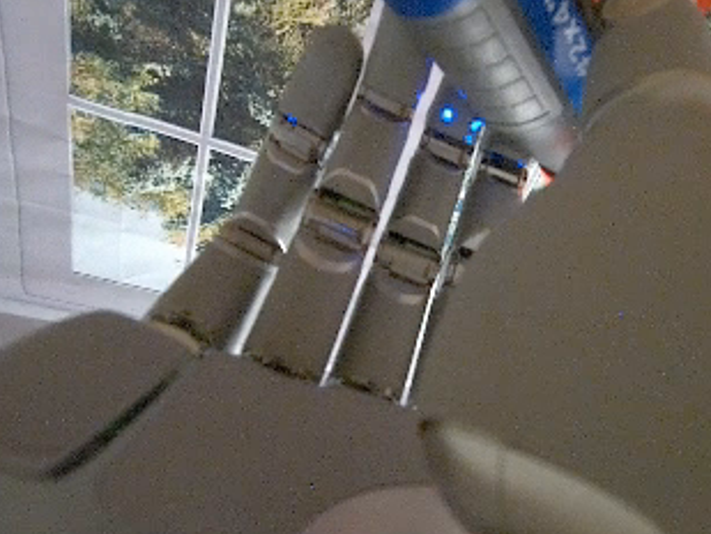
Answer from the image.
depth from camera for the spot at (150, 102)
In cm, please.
Roughly 50.7 cm from the viewpoint.
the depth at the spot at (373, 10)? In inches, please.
That's 17.5 in.
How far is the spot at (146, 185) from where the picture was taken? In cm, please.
Looks like 56.3 cm.
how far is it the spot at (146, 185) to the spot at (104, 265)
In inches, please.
~4.7 in
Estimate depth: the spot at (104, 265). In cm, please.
The camera is 62.7 cm from the spot at (104, 265).
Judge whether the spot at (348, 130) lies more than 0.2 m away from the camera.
No.
